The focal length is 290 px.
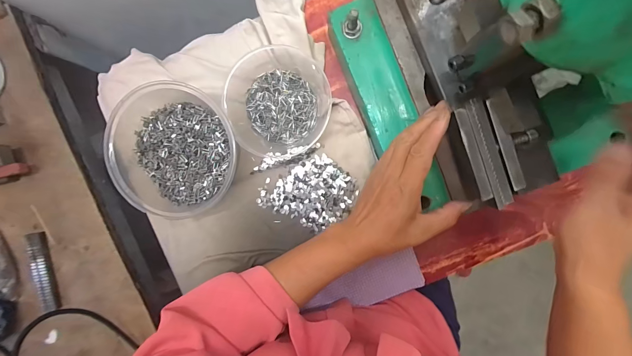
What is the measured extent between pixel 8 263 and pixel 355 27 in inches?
19.07

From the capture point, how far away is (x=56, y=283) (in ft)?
1.183

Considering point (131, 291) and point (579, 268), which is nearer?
point (579, 268)

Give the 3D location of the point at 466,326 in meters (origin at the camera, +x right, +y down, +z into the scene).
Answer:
(0.594, 0.583, 1.143)

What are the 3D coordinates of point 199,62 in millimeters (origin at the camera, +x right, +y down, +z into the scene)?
(-149, -148, 373)

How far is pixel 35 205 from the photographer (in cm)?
35.7

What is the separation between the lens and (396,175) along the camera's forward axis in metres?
0.259

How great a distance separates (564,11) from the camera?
12.0cm

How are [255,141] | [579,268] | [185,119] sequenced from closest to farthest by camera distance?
1. [579,268]
2. [185,119]
3. [255,141]

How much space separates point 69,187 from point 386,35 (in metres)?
0.403

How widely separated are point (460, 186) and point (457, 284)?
0.929 metres

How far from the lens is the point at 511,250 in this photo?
14.63 inches

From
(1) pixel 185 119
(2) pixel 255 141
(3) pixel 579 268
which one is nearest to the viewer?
(3) pixel 579 268

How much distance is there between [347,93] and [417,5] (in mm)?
127

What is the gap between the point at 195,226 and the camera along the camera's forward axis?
380 millimetres

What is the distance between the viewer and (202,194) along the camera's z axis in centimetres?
32.6

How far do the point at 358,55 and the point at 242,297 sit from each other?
27.8 centimetres

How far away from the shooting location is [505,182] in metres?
0.260

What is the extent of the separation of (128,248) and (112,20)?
358 millimetres

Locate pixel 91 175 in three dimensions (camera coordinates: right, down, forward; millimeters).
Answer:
(-284, -4, 367)

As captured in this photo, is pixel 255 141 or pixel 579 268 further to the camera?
pixel 255 141

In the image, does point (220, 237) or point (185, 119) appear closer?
point (185, 119)

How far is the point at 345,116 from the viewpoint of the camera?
353mm
